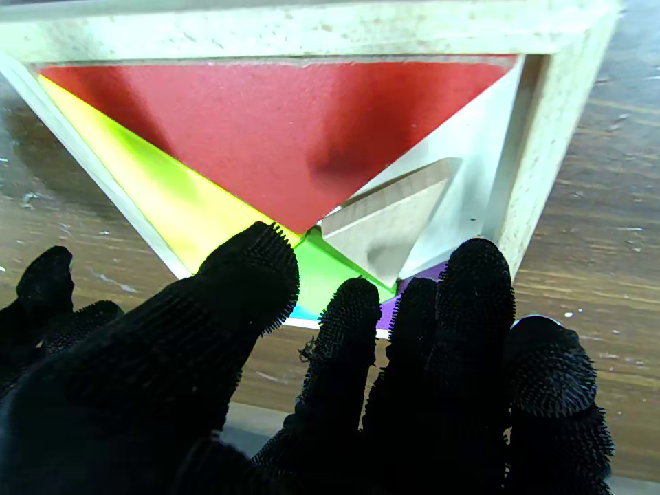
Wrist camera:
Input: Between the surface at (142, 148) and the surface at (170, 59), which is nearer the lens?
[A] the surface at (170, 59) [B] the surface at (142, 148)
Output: A
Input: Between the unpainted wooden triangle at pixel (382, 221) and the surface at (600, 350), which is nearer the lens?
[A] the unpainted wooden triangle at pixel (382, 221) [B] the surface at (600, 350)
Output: A
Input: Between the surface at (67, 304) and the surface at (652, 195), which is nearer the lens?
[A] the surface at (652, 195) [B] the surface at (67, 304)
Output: A
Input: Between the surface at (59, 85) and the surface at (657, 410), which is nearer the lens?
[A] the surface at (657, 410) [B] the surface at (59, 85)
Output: B
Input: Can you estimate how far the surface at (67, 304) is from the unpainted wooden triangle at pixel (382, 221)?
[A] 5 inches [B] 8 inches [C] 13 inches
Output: A
